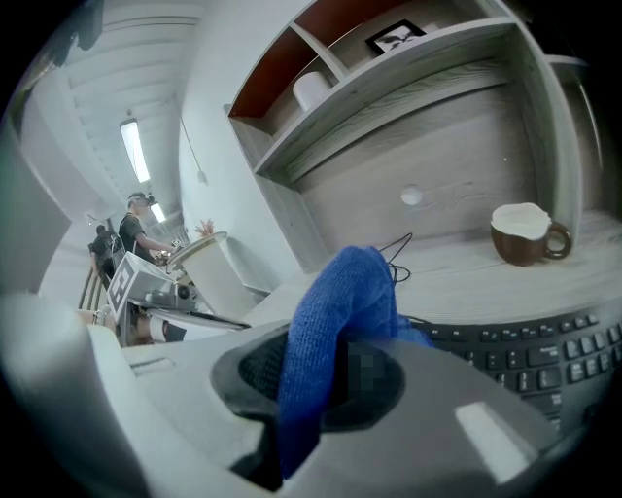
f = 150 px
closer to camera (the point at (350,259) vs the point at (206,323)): The point at (350,259).
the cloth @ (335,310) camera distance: 6 cm.
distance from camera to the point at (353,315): 7 cm.
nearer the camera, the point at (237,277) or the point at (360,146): The point at (360,146).
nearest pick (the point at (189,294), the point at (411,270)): The point at (189,294).
